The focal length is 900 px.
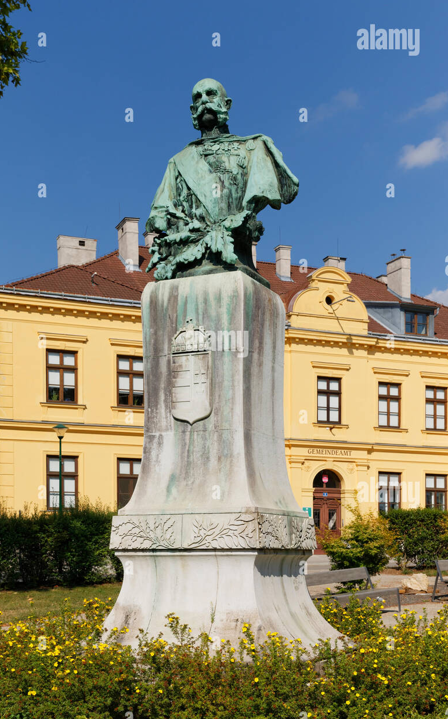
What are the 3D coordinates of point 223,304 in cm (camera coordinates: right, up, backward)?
(-1, 40, -656)

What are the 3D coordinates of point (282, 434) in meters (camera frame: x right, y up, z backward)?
(0.47, -0.60, -7.21)

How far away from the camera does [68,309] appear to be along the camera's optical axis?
31276 millimetres

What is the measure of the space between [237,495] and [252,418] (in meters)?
0.63

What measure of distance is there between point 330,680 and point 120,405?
27512mm

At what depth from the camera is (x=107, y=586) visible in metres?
19.2

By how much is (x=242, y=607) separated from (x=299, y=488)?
28883mm

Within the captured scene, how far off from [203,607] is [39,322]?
25.7 m

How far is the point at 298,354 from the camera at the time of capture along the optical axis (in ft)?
116

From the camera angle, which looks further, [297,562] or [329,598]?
[329,598]

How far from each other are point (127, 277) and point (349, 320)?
9162 mm

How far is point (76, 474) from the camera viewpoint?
103 feet

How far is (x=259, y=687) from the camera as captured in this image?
499 cm

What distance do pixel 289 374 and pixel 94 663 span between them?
30.4 metres

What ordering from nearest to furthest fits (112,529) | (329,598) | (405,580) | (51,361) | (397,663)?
(397,663) < (112,529) < (329,598) < (405,580) < (51,361)

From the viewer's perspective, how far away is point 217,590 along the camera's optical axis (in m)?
6.09

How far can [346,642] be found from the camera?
251 inches

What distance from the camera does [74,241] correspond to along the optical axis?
3657cm

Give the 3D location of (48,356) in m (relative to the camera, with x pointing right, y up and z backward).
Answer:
(-6.11, 0.10, -31.21)

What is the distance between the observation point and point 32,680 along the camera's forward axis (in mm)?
5062

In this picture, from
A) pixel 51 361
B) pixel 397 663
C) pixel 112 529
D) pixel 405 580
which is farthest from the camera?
pixel 51 361

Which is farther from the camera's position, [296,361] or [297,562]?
[296,361]

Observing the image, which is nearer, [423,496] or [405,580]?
[405,580]
